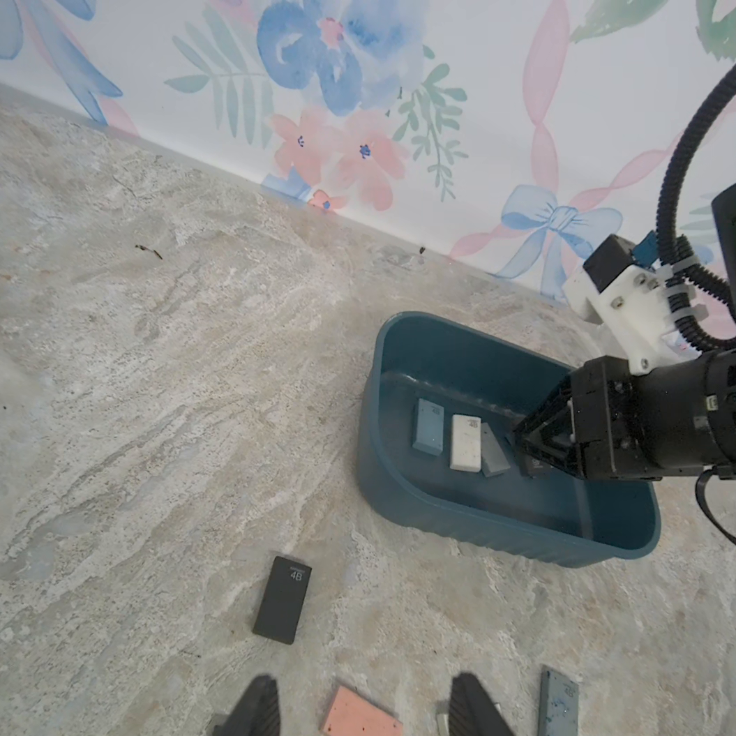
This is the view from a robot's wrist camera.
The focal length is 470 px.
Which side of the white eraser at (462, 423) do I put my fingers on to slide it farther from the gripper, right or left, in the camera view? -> left
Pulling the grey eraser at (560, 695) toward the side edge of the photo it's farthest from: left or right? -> left
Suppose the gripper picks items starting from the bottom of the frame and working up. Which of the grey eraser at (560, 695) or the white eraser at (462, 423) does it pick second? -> the white eraser
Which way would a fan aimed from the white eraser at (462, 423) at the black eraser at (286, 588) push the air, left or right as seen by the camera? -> left
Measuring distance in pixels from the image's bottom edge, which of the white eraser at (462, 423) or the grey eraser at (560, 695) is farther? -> the white eraser
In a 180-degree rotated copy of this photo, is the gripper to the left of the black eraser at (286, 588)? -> yes
